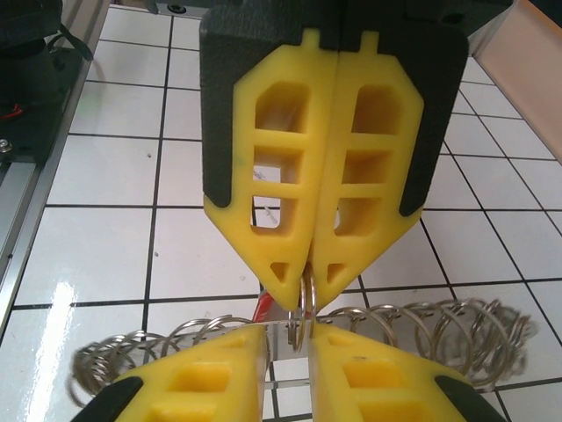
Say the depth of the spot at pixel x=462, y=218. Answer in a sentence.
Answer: The camera is separated from the spot at pixel x=462, y=218 by 42.7 cm.
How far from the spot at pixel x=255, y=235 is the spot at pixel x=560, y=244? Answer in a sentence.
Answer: Between the spot at pixel x=560, y=244 and the spot at pixel x=255, y=235, the distance is 50.6 cm.
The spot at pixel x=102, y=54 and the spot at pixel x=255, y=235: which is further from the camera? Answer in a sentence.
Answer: Comparing how far the spot at pixel x=102, y=54 and the spot at pixel x=255, y=235 are from the camera, the farther is the spot at pixel x=102, y=54.
